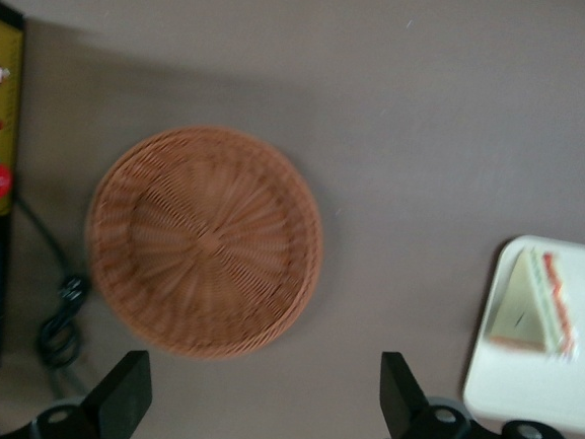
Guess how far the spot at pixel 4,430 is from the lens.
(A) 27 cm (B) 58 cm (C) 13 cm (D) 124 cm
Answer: B
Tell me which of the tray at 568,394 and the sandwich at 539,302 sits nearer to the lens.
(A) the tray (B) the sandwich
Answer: B
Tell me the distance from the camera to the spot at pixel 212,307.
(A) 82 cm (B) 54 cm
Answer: B
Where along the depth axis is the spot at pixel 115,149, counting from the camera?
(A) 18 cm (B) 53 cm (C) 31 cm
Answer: B
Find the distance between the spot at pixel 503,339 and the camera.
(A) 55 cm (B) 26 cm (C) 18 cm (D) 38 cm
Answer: A
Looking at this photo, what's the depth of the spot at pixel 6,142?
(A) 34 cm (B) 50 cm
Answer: B
